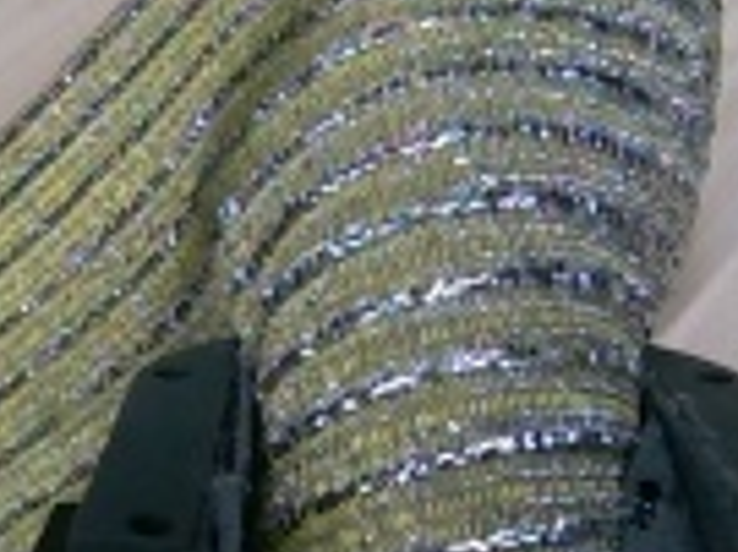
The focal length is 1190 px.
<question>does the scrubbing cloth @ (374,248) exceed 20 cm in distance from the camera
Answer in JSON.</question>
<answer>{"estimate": false}</answer>
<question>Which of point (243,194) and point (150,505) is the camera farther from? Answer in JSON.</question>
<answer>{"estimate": "point (243,194)"}</answer>
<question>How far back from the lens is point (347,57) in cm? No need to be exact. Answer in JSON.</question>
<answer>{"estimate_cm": 11}</answer>
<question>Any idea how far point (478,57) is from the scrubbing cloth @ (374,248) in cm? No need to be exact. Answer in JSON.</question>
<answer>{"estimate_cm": 2}</answer>
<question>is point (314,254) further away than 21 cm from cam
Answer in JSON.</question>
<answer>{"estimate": false}</answer>
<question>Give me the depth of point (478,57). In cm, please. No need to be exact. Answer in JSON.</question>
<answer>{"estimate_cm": 10}</answer>
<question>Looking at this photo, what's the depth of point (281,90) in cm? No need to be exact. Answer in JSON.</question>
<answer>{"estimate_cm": 11}</answer>
